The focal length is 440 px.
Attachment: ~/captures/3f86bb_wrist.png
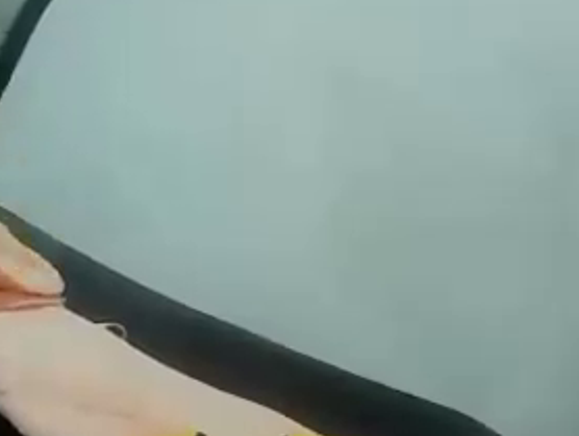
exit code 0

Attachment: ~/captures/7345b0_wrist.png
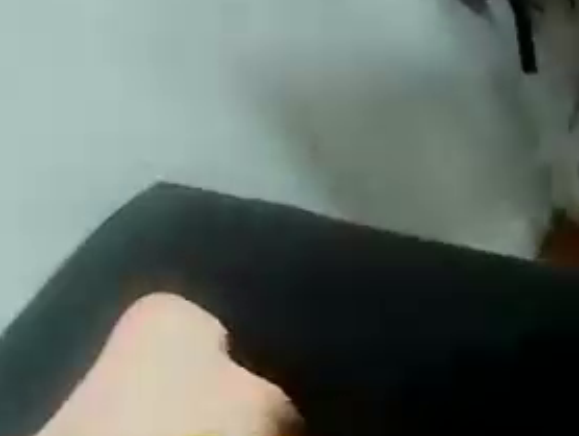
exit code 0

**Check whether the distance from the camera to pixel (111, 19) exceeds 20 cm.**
yep

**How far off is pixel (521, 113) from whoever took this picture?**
Roughly 97.2 cm from the viewpoint.

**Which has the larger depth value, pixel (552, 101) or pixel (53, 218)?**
I'd go with pixel (552, 101).

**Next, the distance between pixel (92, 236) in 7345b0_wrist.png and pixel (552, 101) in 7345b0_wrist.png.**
Best guess: 117.8 cm.

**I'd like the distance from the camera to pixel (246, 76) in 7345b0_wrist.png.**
Close to 61.0 cm.

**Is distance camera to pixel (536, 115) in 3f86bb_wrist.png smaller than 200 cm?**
yep

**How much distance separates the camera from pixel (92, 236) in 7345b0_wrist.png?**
Estimated at 50.8 cm.

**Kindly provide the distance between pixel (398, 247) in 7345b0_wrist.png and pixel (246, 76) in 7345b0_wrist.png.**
Just about 50.6 cm.

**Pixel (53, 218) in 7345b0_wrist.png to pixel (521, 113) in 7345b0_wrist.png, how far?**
I'd say 103.2 cm.

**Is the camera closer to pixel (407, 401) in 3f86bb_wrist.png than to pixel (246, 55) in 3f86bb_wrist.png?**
yep

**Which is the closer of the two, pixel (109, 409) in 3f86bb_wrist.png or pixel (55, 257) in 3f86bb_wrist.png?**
Pixel (109, 409) in 3f86bb_wrist.png is closer.

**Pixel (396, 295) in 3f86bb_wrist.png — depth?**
Approximately 62.5 cm.

